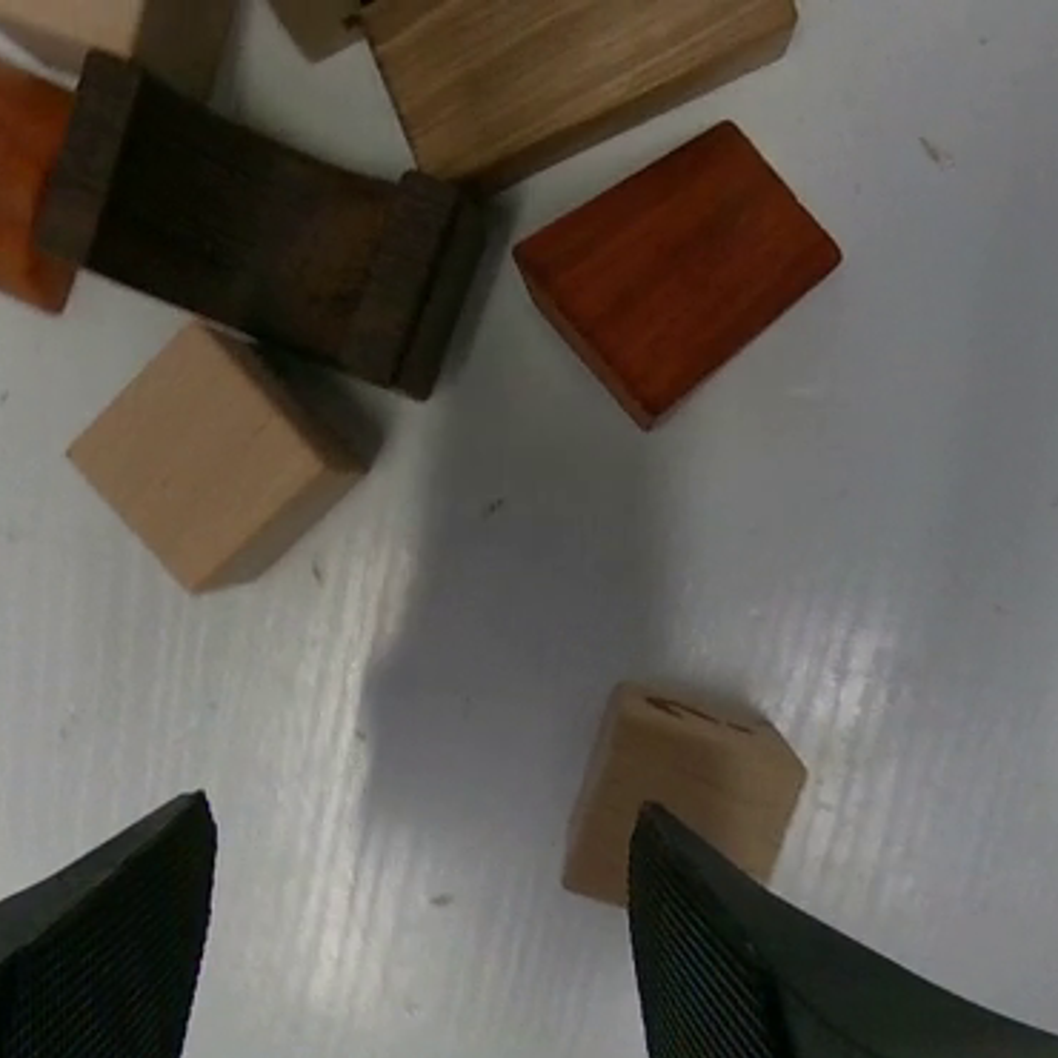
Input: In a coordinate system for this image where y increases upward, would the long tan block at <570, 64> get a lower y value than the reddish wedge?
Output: no
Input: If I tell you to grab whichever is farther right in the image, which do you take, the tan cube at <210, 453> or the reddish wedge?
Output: the reddish wedge
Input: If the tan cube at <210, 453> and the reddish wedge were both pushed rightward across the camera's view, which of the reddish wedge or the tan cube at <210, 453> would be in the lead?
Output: the reddish wedge
